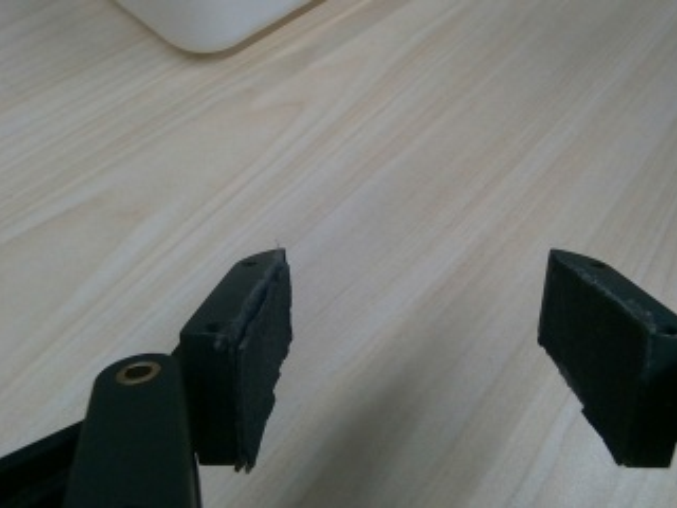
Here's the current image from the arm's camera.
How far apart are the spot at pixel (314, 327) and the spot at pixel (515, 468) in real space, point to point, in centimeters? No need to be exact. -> 8 centimeters
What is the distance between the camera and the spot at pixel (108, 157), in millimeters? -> 187 millimeters
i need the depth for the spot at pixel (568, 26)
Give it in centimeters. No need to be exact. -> 23 centimeters
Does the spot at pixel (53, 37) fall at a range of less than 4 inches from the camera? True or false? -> False
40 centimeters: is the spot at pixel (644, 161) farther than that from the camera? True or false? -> False
